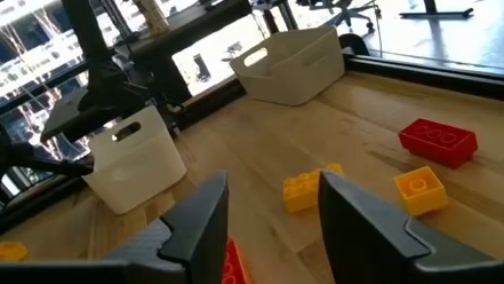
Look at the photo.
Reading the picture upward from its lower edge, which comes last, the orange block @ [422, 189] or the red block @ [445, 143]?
The red block

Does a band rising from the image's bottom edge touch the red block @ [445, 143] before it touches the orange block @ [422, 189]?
No

